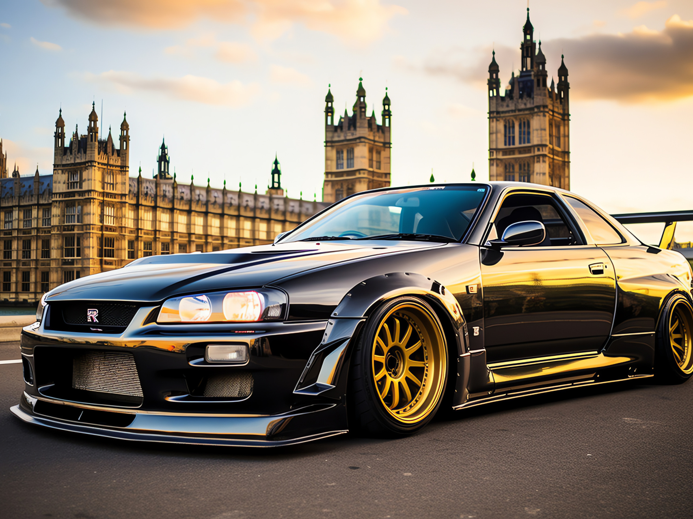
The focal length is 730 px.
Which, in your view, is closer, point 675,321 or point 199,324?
point 199,324

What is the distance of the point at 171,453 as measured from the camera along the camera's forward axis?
2.90 m

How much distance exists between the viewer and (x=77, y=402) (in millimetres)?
3100

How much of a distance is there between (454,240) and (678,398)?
184 cm

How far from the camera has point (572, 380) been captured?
416 cm

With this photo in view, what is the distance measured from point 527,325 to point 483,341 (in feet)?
1.21

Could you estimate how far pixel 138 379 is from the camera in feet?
9.57

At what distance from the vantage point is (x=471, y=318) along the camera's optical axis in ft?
11.6

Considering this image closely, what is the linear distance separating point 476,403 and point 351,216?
4.64ft

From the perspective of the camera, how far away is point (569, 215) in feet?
15.1

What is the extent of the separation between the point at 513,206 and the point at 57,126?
3147 inches

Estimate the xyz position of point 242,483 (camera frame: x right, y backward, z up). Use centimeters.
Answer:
(-36, -247, -77)

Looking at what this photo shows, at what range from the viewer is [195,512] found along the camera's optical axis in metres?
2.17

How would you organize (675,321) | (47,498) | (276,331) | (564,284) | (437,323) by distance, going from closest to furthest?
(47,498) → (276,331) → (437,323) → (564,284) → (675,321)

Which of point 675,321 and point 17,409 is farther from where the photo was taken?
point 675,321

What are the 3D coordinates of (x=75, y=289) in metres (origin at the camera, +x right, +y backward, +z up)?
(-1.21, -3.24, -0.13)

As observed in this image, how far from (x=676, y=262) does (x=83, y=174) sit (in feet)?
248

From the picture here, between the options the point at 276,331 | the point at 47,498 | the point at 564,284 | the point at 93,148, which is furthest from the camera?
the point at 93,148

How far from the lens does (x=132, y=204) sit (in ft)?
248

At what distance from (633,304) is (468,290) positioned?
164 centimetres

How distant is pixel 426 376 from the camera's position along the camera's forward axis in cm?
337

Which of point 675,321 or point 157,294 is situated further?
point 675,321

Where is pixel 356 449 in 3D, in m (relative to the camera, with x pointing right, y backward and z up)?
(0.04, -3.00, -0.79)
